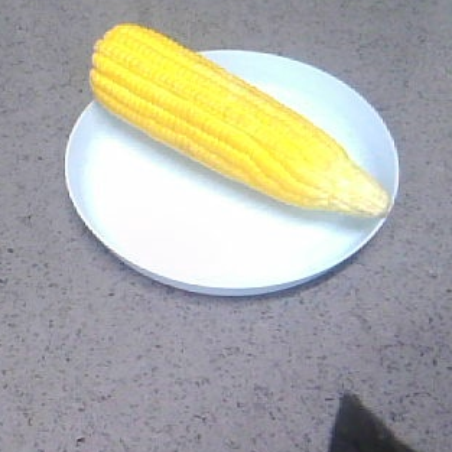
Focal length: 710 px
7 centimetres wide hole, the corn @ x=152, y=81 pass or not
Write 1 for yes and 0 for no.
1
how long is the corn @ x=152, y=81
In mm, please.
178
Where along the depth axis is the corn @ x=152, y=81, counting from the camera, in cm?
38.1
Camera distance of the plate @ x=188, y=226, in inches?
15.2
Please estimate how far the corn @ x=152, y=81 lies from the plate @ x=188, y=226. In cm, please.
8.0
